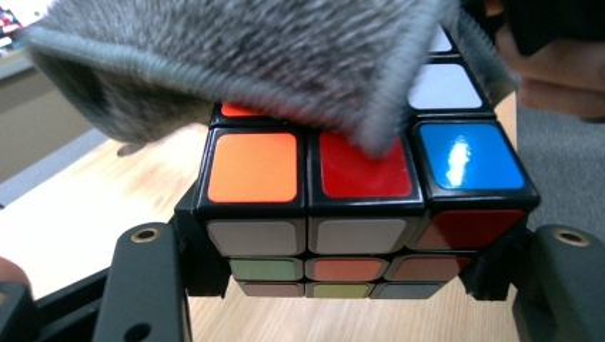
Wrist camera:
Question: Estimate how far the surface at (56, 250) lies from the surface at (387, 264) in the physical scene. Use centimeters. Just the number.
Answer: 38.7

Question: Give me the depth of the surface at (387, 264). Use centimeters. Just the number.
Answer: 8.3

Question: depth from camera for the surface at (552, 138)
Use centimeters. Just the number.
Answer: 133.8

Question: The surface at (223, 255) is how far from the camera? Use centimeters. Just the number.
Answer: 7.9

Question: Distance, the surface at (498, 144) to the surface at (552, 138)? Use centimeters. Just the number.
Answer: 165.4

